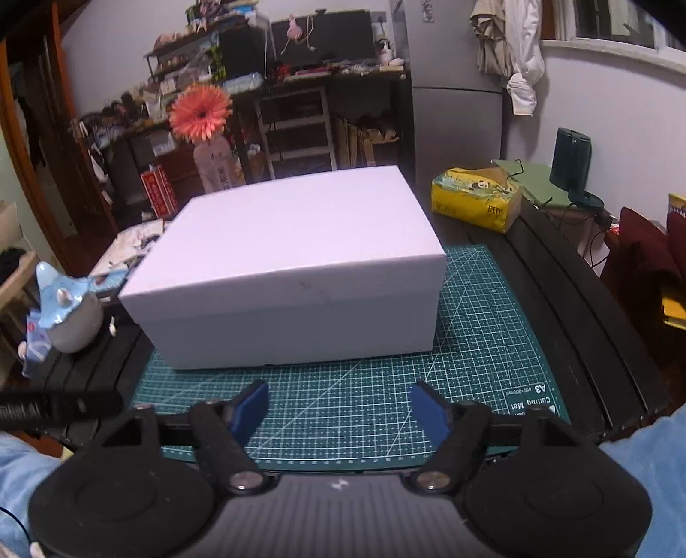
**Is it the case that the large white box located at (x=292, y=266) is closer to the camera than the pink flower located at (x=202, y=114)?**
yep

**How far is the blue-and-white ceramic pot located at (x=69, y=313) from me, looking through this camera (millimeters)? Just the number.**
321

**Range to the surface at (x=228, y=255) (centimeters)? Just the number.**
26

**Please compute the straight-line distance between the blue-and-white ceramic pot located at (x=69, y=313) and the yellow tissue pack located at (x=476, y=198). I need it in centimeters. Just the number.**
62

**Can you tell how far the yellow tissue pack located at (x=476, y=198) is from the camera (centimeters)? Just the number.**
43

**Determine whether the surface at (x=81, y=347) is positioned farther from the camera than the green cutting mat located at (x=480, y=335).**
yep

